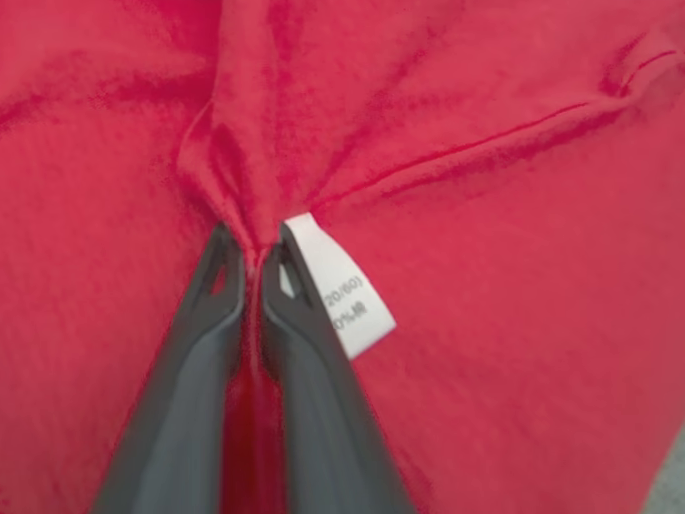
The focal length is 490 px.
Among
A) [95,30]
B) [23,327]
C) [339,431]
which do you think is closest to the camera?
[339,431]

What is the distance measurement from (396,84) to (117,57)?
0.07 m

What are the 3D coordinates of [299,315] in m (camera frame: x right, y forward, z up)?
(-0.007, 0.079, -0.009)

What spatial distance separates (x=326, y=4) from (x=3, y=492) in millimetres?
126

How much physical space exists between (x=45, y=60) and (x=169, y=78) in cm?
2.9

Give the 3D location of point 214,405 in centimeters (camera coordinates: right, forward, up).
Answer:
(-1.7, 6.6, -2.0)

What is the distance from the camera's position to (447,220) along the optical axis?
12.3 cm

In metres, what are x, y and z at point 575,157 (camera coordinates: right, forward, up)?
(0.060, 0.139, 0.026)

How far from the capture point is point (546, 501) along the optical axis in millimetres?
109

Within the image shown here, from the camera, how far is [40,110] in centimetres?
9.7

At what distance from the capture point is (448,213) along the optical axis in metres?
0.12

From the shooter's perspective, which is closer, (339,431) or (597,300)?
(339,431)

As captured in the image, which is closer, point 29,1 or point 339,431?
point 339,431

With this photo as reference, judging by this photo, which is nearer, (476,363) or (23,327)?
(23,327)

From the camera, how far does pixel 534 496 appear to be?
109mm

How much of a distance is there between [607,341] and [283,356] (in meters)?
0.08

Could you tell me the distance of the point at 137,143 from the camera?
0.344ft

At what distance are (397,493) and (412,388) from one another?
0.151 ft

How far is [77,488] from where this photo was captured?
82 mm

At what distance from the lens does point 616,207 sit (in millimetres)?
138

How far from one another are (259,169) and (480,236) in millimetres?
56

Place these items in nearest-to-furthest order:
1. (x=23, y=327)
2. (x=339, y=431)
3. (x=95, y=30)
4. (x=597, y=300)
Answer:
(x=339, y=431), (x=23, y=327), (x=95, y=30), (x=597, y=300)

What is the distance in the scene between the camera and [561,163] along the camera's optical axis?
5.42 inches
